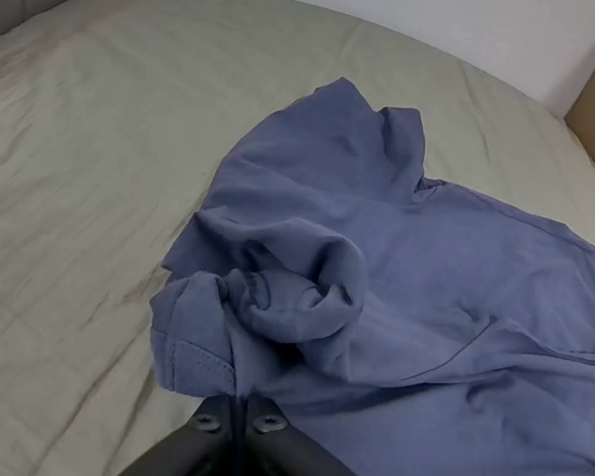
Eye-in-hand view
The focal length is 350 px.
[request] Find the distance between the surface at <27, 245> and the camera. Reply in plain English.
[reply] The range from the camera to the surface at <27, 245> is 193 mm.
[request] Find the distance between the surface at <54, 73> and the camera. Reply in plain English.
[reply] The range from the camera to the surface at <54, 73> is 332 mm.
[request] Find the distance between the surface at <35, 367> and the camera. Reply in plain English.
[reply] The range from the camera to the surface at <35, 367> is 151 mm.
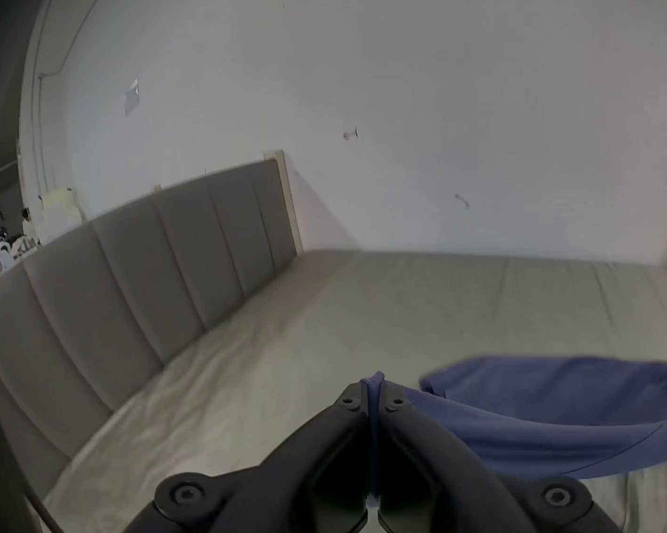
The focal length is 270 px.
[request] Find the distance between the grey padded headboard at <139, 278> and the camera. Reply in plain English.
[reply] The range from the camera to the grey padded headboard at <139, 278> is 469 mm.
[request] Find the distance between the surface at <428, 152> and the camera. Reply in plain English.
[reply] The range from the camera to the surface at <428, 152> is 690 mm.
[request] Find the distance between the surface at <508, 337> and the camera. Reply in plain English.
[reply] The range from the camera to the surface at <508, 337> is 407 mm.
